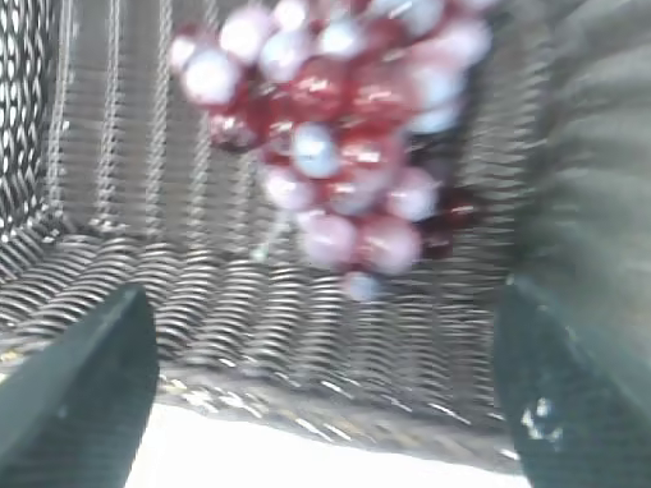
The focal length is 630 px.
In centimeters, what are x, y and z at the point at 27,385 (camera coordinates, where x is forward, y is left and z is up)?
(8.5, 3.9, -1.8)

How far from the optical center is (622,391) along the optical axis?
81 millimetres

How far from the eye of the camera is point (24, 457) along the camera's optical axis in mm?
74

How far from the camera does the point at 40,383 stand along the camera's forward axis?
0.085 m

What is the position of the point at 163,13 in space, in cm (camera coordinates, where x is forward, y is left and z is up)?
(32.0, 8.4, 12.0)

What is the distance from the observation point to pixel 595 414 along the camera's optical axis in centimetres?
8.3

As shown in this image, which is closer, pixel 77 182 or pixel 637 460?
pixel 637 460

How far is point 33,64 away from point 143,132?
0.216 feet

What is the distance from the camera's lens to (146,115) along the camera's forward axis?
328mm

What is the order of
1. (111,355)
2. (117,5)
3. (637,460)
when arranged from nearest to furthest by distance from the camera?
(637,460) < (111,355) < (117,5)

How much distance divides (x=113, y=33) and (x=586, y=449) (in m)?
0.310

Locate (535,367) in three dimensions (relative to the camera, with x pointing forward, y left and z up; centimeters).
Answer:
(10.1, -3.3, -2.0)

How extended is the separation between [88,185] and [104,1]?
9.6 cm

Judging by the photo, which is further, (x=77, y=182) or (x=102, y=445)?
(x=77, y=182)

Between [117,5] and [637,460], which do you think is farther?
[117,5]

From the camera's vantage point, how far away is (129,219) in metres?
0.334

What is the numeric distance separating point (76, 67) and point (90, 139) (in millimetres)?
39

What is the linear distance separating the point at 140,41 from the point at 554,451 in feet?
0.965

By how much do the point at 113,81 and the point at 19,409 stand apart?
27.9 centimetres

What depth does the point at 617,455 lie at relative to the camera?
7.7 cm

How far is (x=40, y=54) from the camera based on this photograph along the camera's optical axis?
32.5 cm

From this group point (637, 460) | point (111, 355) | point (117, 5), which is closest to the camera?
point (637, 460)

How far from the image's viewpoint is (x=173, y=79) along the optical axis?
0.324m
